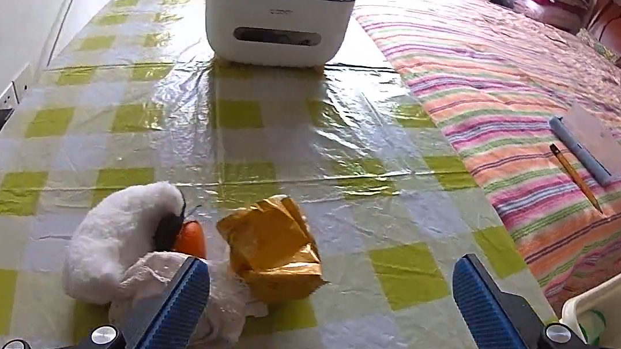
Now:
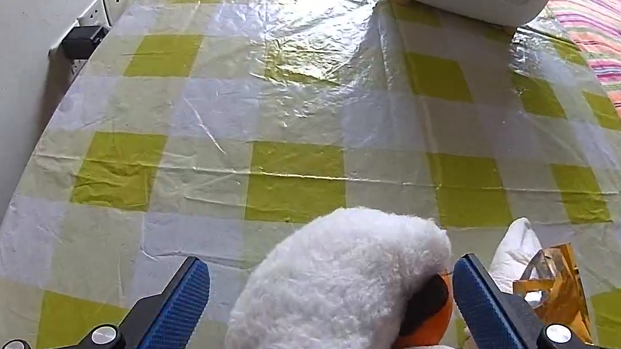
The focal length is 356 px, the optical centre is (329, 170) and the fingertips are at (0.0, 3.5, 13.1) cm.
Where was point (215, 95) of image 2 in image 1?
[79, 145]
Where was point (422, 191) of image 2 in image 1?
[207, 188]
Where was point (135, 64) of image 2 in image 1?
[31, 129]
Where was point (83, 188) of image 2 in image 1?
out of view
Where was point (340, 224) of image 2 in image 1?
[121, 192]
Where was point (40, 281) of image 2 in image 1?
out of view
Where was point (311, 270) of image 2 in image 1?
[98, 211]
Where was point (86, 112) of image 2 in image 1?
[0, 161]
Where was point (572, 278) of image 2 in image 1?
[289, 216]
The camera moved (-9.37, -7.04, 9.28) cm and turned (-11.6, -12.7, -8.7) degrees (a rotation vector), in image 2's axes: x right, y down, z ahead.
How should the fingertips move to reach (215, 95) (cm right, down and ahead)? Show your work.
Match in image 1: (79, 145)
Lens distortion: too large to triangulate
Depth ≈ 23.8 cm
Right of the camera ≈ -8.1 cm
Down from the camera ≈ -5.3 cm
Offset = (right, down, depth) - fingertips = (-8.1, -5.3, 23.8) - (0.0, 3.5, 13.1) = (-8.1, -8.8, 10.7) cm
Would the fingertips close on that exact spot? no
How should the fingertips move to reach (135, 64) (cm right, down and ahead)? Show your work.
Match in image 1: (31, 129)
Lens distortion: too large to triangulate
Depth ≈ 24.6 cm
Right of the camera ≈ -15.6 cm
Down from the camera ≈ -8.5 cm
Offset = (right, down, depth) - fingertips = (-15.6, -8.5, 24.6) - (0.0, 3.5, 13.1) = (-15.6, -12.0, 11.5) cm
Would the fingertips close on that exact spot? no
